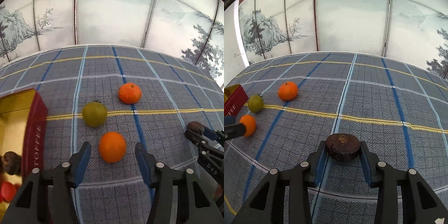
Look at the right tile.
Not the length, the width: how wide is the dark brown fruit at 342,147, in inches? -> 1.4 inches
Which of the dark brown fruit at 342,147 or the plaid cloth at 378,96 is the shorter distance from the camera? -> the dark brown fruit
